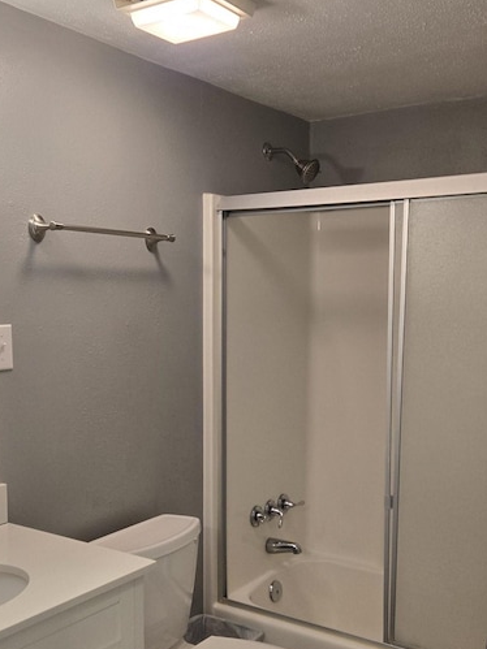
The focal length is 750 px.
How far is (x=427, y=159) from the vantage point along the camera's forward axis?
128 inches

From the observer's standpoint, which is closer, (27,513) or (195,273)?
(27,513)

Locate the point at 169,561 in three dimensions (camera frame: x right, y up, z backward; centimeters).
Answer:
(-23, -73, -229)

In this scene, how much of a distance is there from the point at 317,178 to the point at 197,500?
1571 millimetres

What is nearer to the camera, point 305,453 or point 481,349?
point 481,349

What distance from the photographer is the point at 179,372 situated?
276cm

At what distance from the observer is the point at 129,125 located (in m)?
2.51

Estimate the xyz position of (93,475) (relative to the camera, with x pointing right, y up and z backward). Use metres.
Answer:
(-0.48, -0.48, -2.36)

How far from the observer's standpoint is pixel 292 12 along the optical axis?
2.16 metres

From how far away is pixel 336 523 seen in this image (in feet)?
11.2

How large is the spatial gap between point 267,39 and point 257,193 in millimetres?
863

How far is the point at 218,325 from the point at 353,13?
1202 mm

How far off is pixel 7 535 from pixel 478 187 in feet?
5.72

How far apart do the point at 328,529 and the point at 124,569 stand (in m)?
1.89

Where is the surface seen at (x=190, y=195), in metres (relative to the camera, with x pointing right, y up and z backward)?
(-0.20, 0.47, -2.80)

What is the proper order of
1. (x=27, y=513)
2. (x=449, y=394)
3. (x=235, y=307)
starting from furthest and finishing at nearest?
(x=235, y=307)
(x=449, y=394)
(x=27, y=513)

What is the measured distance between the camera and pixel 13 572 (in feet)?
5.69

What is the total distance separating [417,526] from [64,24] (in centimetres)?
196

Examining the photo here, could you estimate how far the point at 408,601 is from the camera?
2579 mm

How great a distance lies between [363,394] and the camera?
338cm

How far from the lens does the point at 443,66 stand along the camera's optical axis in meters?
2.71

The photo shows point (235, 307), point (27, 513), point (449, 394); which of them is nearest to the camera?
point (27, 513)
